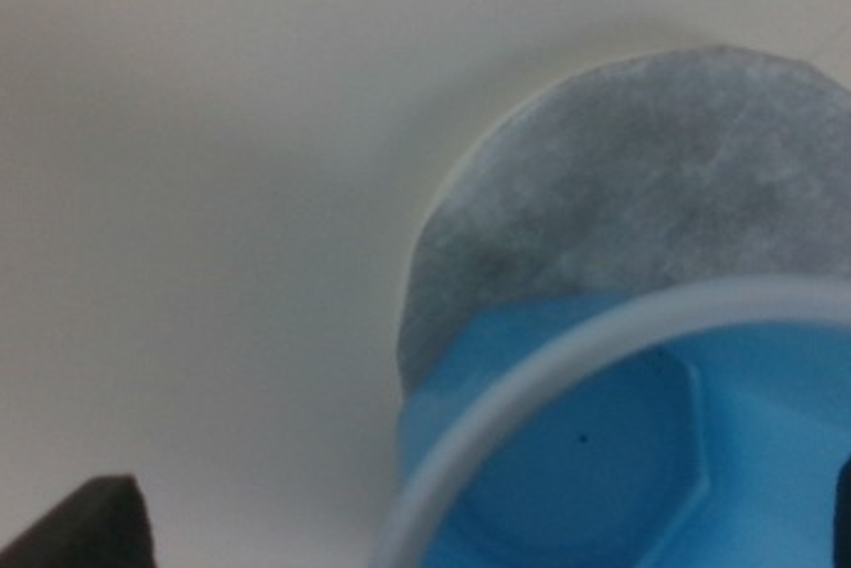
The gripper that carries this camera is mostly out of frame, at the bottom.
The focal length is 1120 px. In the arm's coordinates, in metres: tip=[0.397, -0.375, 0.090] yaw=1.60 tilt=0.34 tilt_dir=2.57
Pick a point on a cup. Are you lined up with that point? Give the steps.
Cup: at (667, 537)
Going straight down, the gripper lands at: (418, 425)
Offset right in the image ≈ 0.042 m
Offset up in the image ≈ -0.022 m
Image right, in the arm's axes = (cos(yaw), sin(yaw)) = (cos(1.60), sin(1.60)) = (-0.029, 1.000)
Image up, in the arm's axes = (-sin(yaw), cos(yaw)) = (-1.000, -0.029)
Move = offset right · image right + offset up · image up = 0.042 · (-0.029, 1.000) + (-0.022) · (-1.000, -0.029) = (0.021, 0.043) m
Goal = tip + move = (0.397, -0.375) + (0.021, 0.043) = (0.418, -0.332) m
Length of the move = √(0.021² + 0.043²) = 0.048 m
Lined up (within 0.02 m)? 0.048 ≥ 0.02, so no
